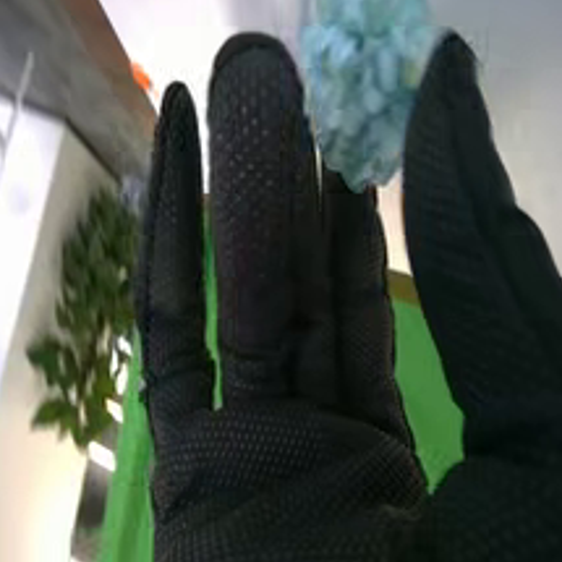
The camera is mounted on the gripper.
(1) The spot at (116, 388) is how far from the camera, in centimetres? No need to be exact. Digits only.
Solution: 278
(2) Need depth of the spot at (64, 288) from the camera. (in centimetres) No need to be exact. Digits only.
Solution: 261
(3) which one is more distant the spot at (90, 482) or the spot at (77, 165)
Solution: spot at (90, 482)
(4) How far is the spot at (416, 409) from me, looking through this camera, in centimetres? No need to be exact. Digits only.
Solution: 105
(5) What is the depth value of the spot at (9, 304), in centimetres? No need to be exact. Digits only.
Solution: 226
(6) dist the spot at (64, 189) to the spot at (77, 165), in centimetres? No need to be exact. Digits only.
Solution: 17
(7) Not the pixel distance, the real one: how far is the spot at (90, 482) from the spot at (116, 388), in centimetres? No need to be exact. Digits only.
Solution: 96
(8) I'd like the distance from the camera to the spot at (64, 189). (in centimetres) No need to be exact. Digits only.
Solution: 254
